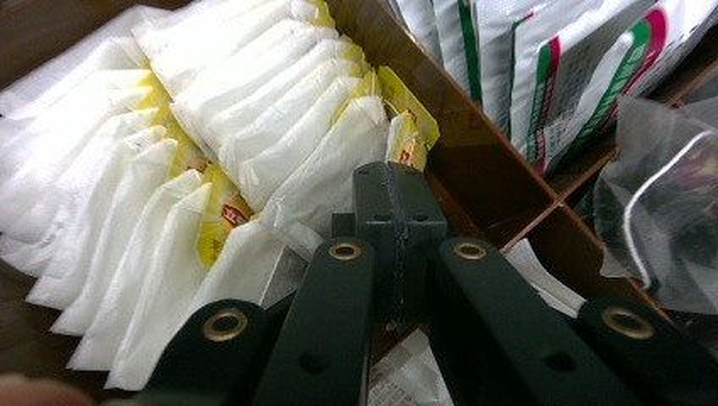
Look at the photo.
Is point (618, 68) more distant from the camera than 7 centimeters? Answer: yes
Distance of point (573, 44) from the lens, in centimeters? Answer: 10.5
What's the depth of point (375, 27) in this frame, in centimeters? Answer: 11.7
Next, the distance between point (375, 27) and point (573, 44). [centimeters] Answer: 5.9
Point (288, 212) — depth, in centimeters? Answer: 10.8
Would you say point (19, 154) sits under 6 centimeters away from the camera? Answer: no
